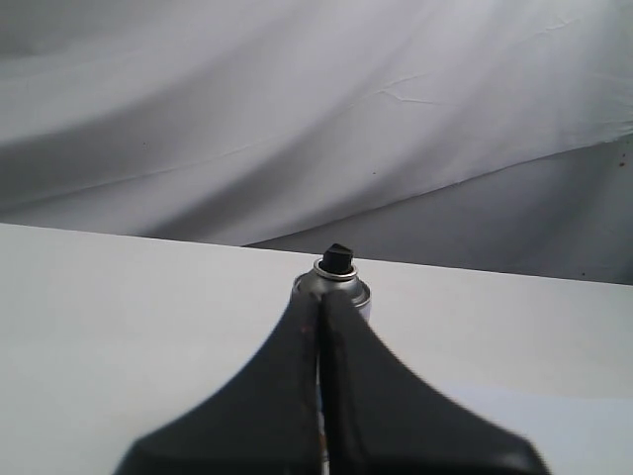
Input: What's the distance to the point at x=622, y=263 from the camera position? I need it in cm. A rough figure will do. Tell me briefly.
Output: Estimated at 110 centimeters.
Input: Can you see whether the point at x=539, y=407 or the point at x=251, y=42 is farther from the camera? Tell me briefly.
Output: The point at x=251, y=42 is farther.
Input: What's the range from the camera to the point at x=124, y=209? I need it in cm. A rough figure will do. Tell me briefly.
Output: 91 centimeters, roughly.
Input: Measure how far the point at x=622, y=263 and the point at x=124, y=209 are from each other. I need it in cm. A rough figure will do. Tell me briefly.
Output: Approximately 106 centimeters.
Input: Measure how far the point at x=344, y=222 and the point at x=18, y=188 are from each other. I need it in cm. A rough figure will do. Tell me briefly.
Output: That's roughly 61 centimeters.
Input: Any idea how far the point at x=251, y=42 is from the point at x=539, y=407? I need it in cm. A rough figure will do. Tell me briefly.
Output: Close to 69 centimeters.
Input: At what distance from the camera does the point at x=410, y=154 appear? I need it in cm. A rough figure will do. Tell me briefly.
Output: I'd estimate 94 centimeters.
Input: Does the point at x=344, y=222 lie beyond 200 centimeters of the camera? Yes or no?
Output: No
